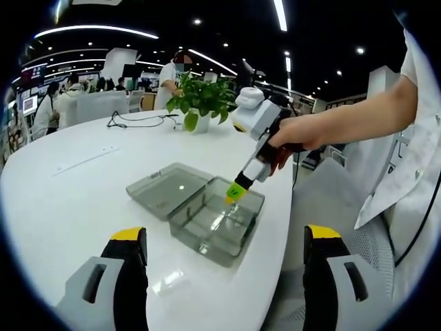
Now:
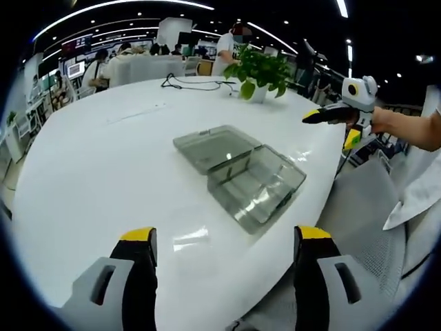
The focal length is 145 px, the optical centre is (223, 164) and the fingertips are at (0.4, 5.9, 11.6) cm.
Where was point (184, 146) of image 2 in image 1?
[138, 193]
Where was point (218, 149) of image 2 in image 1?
[172, 191]
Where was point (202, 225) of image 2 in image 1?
[176, 269]
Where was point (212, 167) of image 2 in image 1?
[171, 212]
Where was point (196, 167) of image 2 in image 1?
[155, 214]
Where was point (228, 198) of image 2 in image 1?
[194, 239]
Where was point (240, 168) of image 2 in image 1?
[198, 205]
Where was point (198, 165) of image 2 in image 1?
[156, 212]
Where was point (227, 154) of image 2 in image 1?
[182, 194]
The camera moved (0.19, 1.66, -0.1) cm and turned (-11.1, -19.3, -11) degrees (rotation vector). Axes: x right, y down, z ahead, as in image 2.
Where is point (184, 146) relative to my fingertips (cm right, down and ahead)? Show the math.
Match in image 1: (138, 193)
Lens distortion: too large to triangulate
Depth ~ 27.9 cm
Right of the camera ~ -7.8 cm
Down from the camera ~ -3.5 cm
Offset = (right, down, depth) - fingertips = (-7.8, -3.5, 27.9) - (0.4, 5.9, 11.6) = (-8.2, -9.4, 16.3) cm
Between the fingers? no
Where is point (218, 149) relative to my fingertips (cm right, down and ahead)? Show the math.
Match in image 1: (172, 191)
Lens distortion: small
Without the rotation = (172, 191) rotated by (11.1, 19.3, 11) degrees = (222, 157)
Shift in y = 157 - 149 = 8 px, too small to triangulate
Depth ~ 29.5 cm
Right of the camera ~ -1.0 cm
Down from the camera ~ -2.9 cm
Offset = (right, down, depth) - fingertips = (-1.0, -2.9, 29.5) - (0.4, 5.9, 11.6) = (-1.4, -8.8, 17.9) cm
Between the fingers? no
